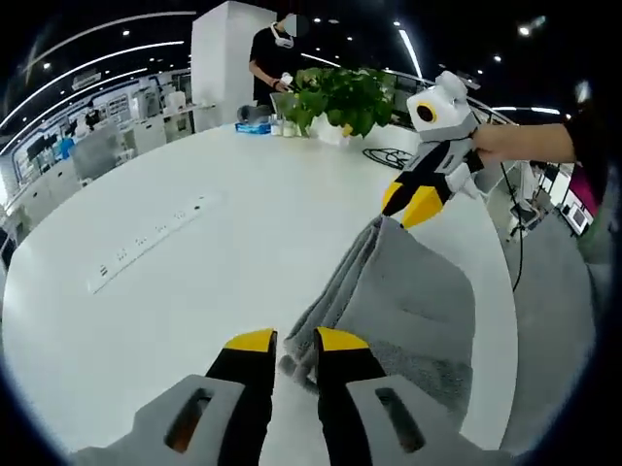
Q: Which is nearer to us in this shot, the surface at (220,100) or the surface at (297,193)?
A: The surface at (297,193).
Q: Check which of the surface at (219,300) and the surface at (319,154) is farther from the camera.
A: The surface at (319,154).
Q: So is the surface at (315,175) further from the camera than 20 cm, would you say? (yes/no)
A: Yes.
